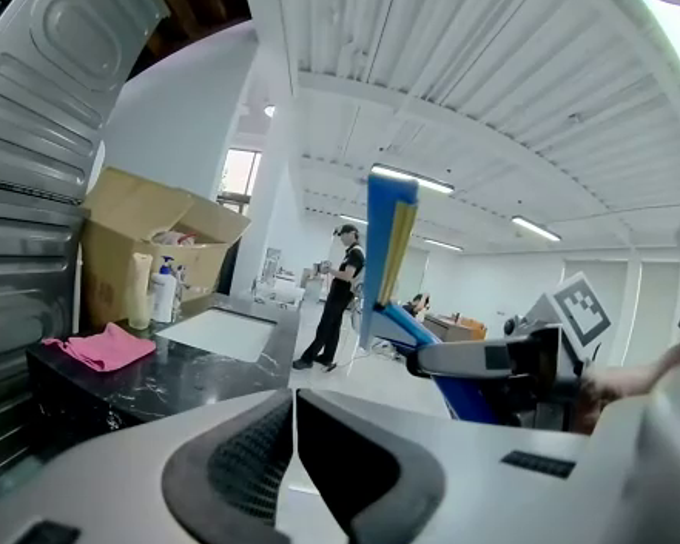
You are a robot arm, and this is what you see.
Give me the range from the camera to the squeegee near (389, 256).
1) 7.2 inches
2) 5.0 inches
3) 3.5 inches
2
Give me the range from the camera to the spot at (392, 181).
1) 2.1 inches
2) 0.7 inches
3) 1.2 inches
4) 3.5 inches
4
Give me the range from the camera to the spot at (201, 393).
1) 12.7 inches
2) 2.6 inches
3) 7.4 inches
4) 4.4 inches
1
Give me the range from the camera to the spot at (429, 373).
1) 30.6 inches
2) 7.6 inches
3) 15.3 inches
2
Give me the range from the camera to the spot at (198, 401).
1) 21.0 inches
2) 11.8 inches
2
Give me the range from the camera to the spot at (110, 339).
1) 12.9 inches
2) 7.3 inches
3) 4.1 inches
1
